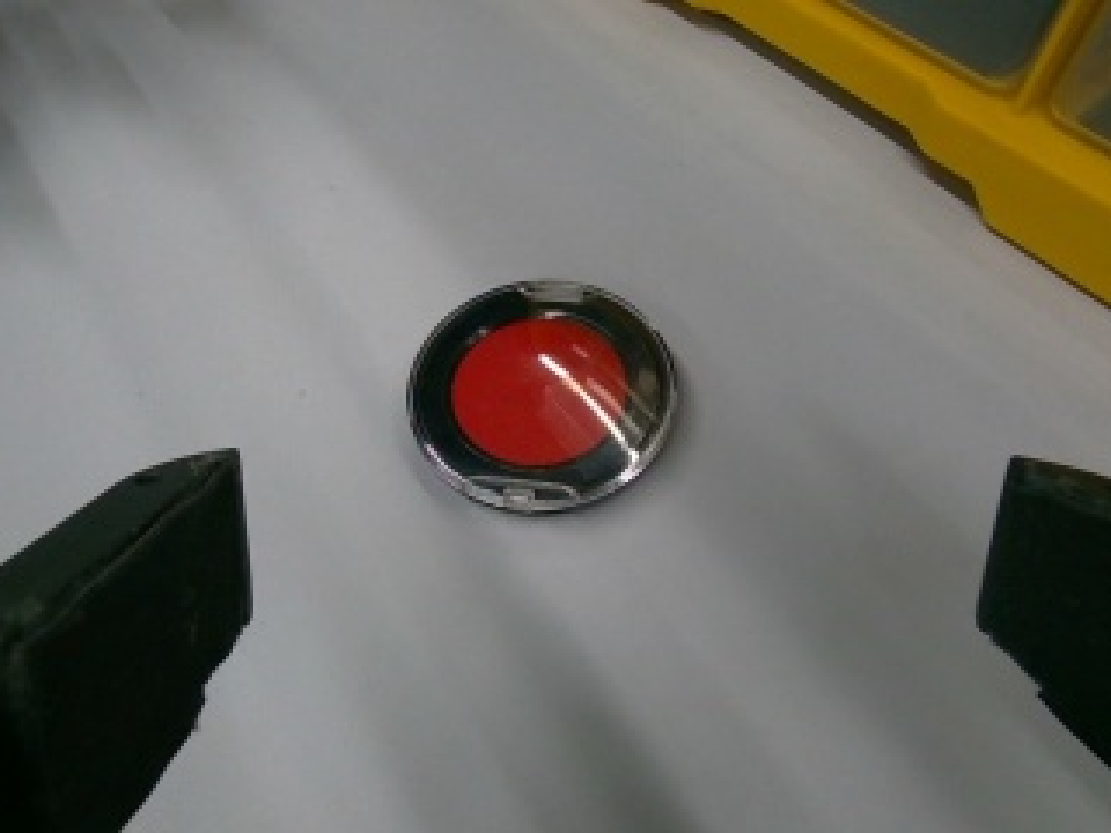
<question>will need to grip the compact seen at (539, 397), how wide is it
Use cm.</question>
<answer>6.2 cm.</answer>
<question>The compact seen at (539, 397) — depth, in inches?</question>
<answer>6.9 in.</answer>
